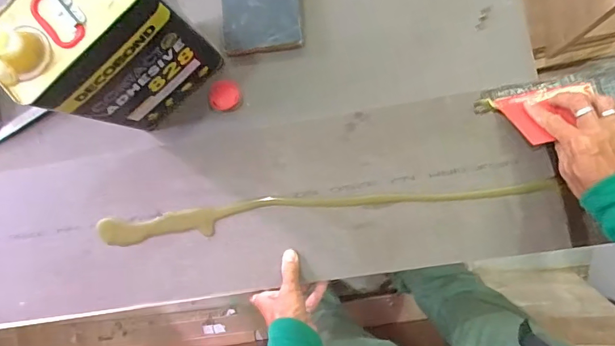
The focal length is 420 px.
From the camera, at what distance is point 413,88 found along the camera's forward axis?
0.594m

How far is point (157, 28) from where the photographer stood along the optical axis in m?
0.437

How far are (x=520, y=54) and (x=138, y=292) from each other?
641mm

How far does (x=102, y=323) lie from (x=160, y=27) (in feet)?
4.194

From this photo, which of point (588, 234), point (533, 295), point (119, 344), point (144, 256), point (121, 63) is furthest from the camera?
point (119, 344)

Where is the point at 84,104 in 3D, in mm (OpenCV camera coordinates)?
(-241, -74, 452)

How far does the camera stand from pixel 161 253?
616 millimetres

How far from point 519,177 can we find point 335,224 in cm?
24.8

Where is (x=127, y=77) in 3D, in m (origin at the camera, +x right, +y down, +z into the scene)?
(-0.203, -0.108, 0.474)

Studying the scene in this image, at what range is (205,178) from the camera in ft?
1.994

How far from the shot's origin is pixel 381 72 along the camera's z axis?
603 millimetres

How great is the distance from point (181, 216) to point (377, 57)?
0.362 metres

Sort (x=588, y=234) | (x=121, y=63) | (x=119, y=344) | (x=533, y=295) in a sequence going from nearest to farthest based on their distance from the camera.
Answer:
(x=121, y=63) → (x=588, y=234) → (x=533, y=295) → (x=119, y=344)

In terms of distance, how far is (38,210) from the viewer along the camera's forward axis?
669mm

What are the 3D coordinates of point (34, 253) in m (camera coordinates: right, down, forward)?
(-0.440, 0.131, 0.677)

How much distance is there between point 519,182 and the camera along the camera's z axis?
0.543 meters

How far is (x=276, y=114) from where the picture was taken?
1.991ft

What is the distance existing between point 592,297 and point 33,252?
1210mm

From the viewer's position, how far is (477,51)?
579 millimetres

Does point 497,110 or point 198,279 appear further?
point 198,279

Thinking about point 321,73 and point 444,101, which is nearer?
point 444,101

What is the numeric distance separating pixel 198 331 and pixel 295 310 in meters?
0.906

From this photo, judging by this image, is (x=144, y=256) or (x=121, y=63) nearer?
(x=121, y=63)
